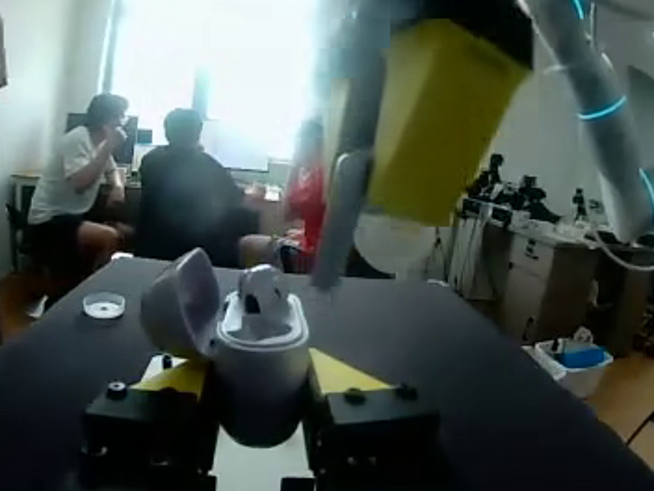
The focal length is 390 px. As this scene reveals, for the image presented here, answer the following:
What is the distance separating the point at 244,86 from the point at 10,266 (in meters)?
2.17

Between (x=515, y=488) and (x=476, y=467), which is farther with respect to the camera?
(x=476, y=467)

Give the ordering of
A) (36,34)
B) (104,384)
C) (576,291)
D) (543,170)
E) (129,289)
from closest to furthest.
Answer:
(104,384), (129,289), (576,291), (36,34), (543,170)

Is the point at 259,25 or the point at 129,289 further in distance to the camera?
the point at 259,25

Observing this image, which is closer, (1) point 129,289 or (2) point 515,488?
(2) point 515,488

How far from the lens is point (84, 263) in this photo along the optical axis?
150.9 cm

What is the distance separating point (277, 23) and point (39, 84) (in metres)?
1.87

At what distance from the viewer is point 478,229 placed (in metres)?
2.30

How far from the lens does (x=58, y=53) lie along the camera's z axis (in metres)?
2.18

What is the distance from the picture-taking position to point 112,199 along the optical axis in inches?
66.57

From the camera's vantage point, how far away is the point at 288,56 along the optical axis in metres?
2.71

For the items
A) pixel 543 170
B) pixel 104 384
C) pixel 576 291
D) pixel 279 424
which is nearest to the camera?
pixel 279 424

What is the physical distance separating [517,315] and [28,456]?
2068 mm

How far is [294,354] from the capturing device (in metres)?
0.10

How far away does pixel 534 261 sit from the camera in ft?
5.76

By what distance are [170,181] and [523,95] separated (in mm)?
2575

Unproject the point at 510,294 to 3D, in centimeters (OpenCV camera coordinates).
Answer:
(100.0, 28.1, 195.3)

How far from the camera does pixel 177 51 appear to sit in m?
2.58

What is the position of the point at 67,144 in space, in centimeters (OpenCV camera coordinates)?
(-115.9, -44.4, 144.0)

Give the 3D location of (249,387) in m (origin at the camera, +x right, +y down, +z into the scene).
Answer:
(-0.019, 0.037, 0.096)

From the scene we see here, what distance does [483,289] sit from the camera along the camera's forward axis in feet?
7.34

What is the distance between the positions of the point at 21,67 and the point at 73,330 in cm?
250.2

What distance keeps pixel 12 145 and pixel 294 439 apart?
104.95 inches
